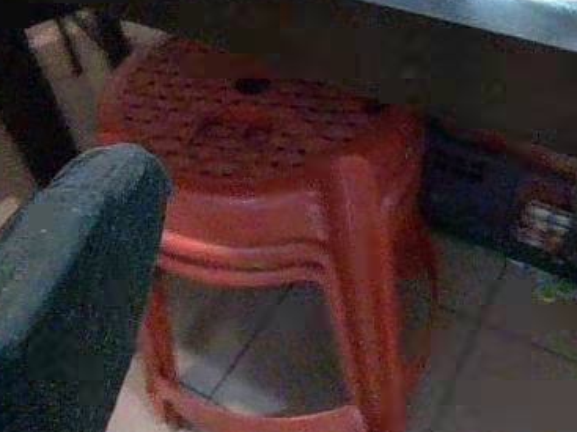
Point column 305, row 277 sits 0.554 m from the camera.
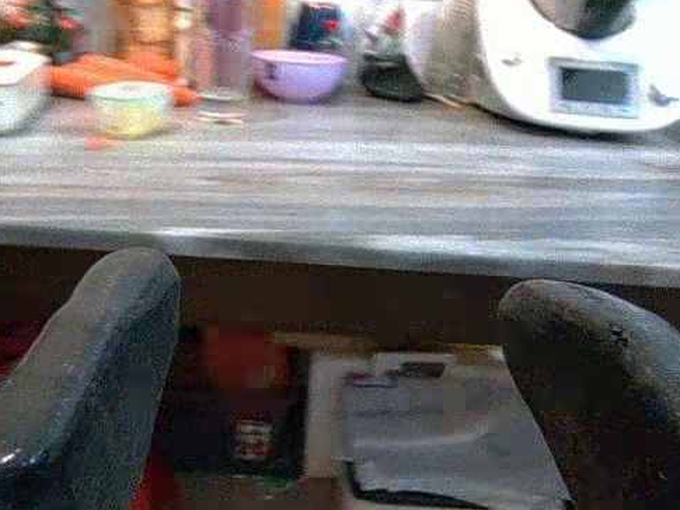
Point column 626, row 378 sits 0.072 m from the camera.
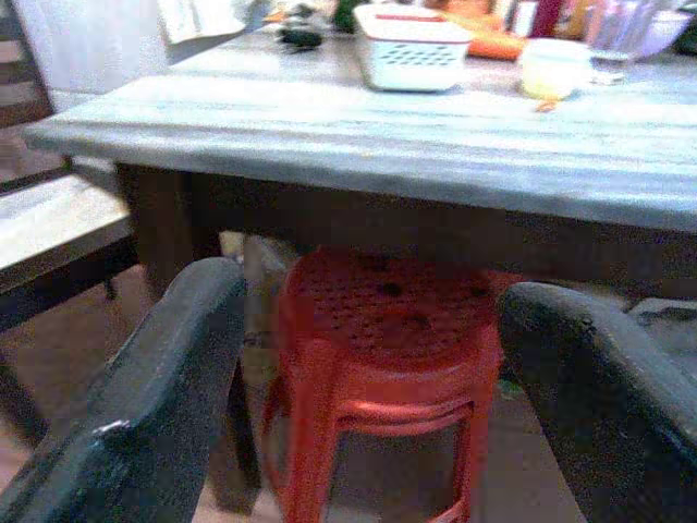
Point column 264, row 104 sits 0.403 m from the camera.
